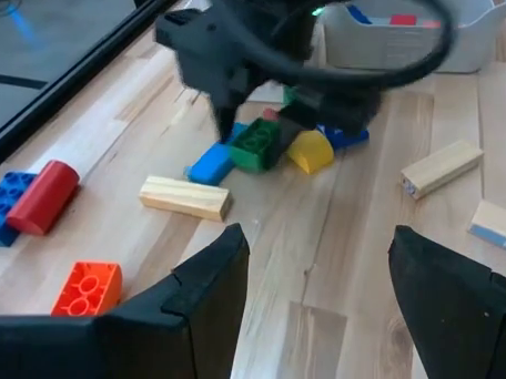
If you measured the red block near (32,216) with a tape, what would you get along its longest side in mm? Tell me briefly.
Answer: About 64 millimetres, I think.
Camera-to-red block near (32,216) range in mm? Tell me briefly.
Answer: It's about 285 millimetres away.
